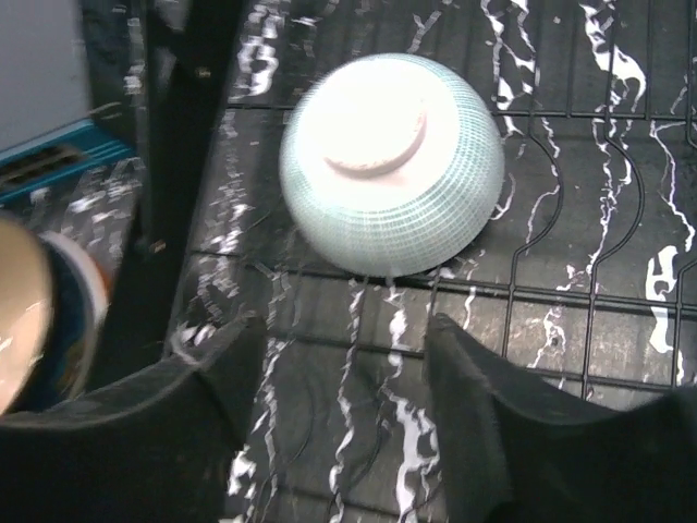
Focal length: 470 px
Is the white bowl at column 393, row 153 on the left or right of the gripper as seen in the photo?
right
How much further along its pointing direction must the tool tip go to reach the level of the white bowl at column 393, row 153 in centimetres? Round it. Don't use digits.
seven centimetres
